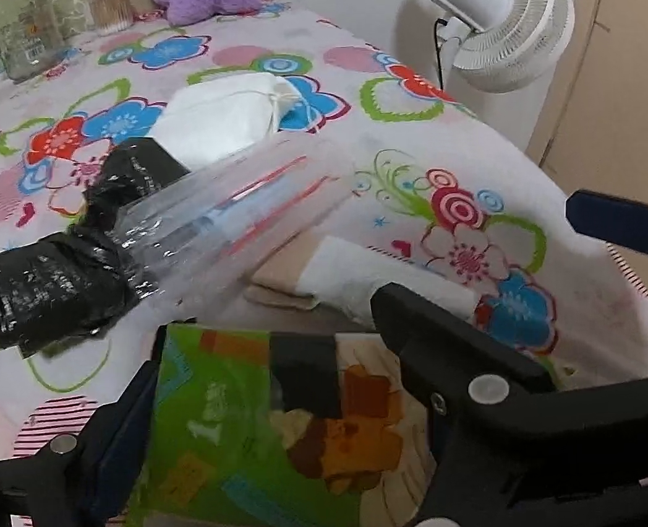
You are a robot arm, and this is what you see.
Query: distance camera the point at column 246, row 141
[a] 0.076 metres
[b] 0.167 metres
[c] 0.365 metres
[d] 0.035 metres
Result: b
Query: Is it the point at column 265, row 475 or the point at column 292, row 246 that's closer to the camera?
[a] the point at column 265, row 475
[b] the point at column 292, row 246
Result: a
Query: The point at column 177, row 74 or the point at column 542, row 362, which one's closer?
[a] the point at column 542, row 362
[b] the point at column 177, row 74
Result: a
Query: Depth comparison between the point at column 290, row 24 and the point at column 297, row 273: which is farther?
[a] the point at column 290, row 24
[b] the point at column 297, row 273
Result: a
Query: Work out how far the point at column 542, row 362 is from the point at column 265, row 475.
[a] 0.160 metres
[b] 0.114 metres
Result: b
